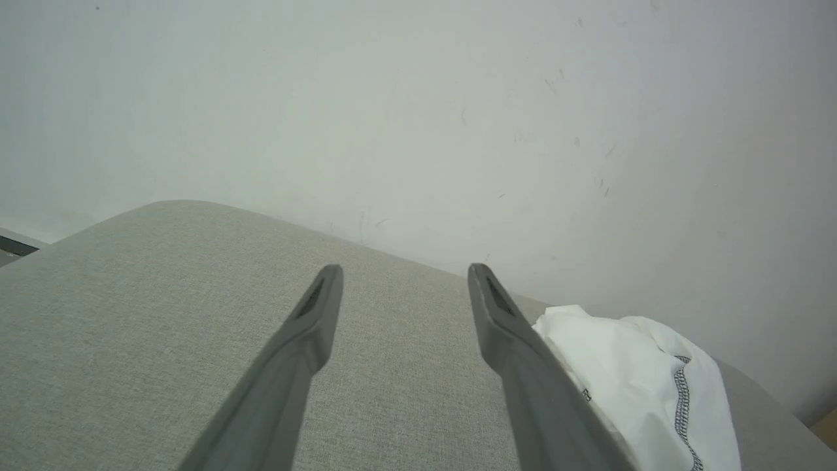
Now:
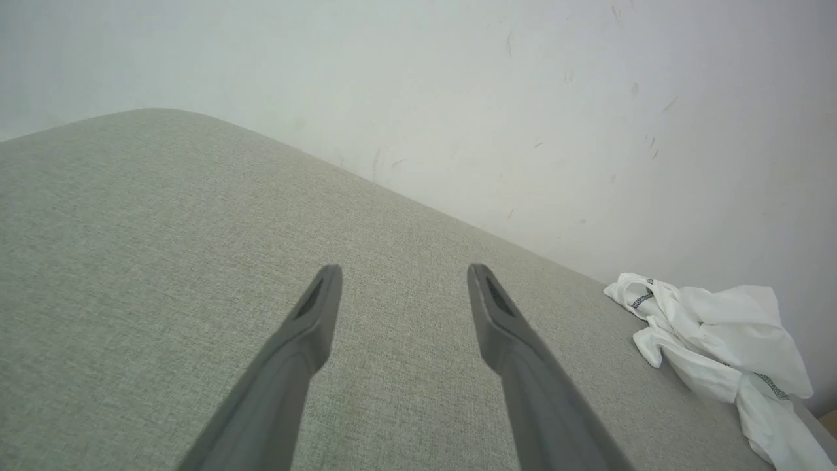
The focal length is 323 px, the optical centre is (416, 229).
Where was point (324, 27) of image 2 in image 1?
[306, 118]
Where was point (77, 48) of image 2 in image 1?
[91, 149]
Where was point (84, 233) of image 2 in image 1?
[124, 326]
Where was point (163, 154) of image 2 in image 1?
[177, 247]
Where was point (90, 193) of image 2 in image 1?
[124, 290]
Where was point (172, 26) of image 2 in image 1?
[175, 127]
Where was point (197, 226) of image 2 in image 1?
[211, 309]
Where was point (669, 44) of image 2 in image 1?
[599, 102]
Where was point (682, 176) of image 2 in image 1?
[634, 208]
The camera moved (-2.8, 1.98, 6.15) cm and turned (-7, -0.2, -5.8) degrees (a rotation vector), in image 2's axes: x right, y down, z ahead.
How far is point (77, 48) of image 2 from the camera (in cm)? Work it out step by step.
Same point in image 1: (91, 149)
Lens distortion: too large to triangulate
Depth ≈ 50.3 cm
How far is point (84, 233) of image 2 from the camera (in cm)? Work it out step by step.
Same point in image 1: (124, 326)
Lens distortion: too large to triangulate
Depth ≈ 19.2 cm
